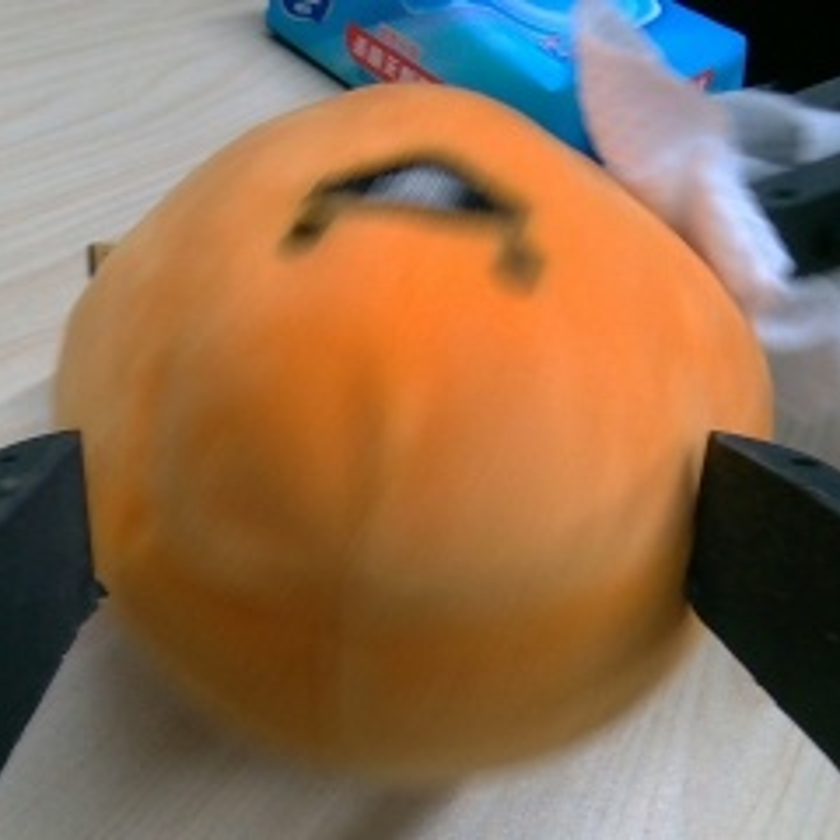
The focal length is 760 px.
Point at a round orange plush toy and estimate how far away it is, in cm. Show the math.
Pixel: (411, 358)
Edges: (167, 201), (650, 683)
Apparent size = sqrt((650 - 167)^2 + (683 - 201)^2) = 682 px
Physical size ≈ 9.0 cm
Depth = focal length * physical size / apparent size = 760 * 9.0 / 682 = 10.0 cm
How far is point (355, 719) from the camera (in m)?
0.102
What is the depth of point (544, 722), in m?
0.094
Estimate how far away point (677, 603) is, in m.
0.095
